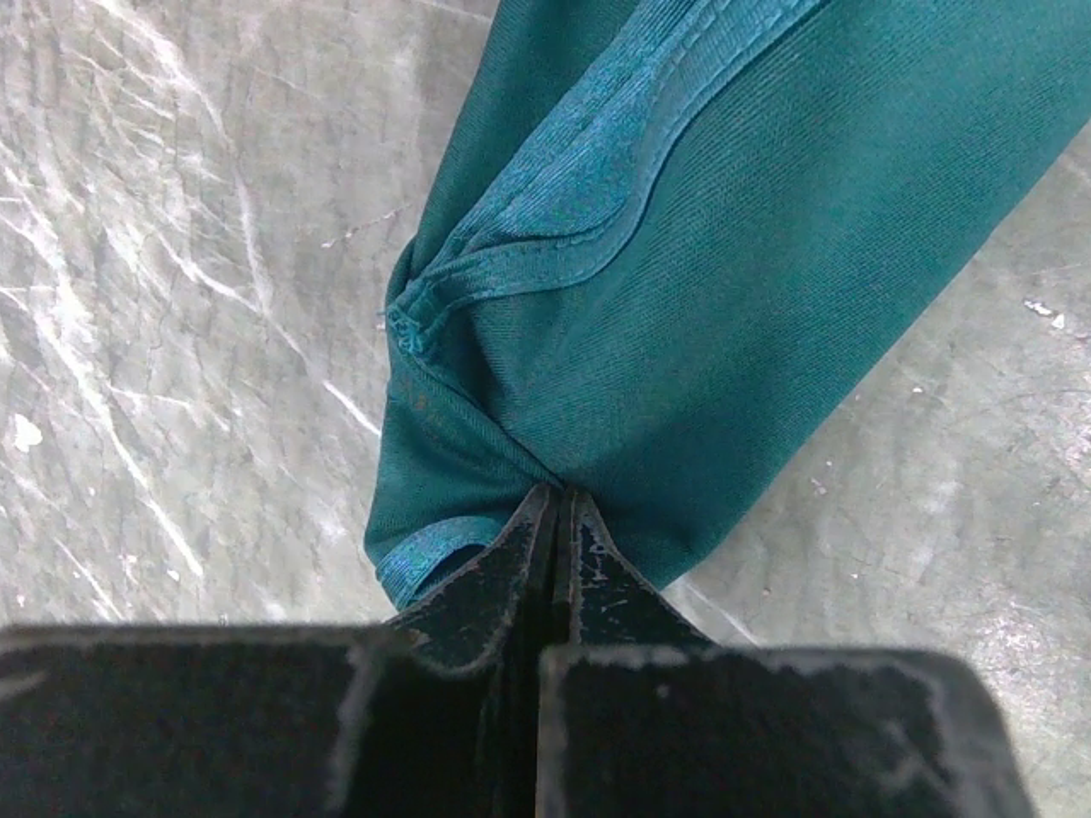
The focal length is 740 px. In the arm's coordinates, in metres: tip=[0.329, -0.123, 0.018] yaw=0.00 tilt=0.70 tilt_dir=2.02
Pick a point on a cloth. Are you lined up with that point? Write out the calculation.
Cloth: at (738, 166)
Spot straight below the gripper: (581, 485)
Offset right in the picture ≈ 0.032 m
Offset up in the picture ≈ 0.064 m
Picture right, in the arm's axes = (cos(yaw), sin(yaw)) = (cos(0.00), sin(0.00)) = (1.000, 0.000)
Picture up, in the arm's axes = (-sin(yaw), cos(yaw)) = (0.000, 1.000)
Move = offset right × picture right + offset up × picture up = 0.032 × (1.000, 0.000) + 0.064 × (0.000, 1.000) = (0.032, 0.064) m
Target = tip + move = (0.329, -0.123) + (0.032, 0.064) = (0.361, -0.059) m
Length of the move = √(0.032² + 0.064²) = 0.072 m
Lined up (within 0.02 m)? 0.072 ≥ 0.02, so no
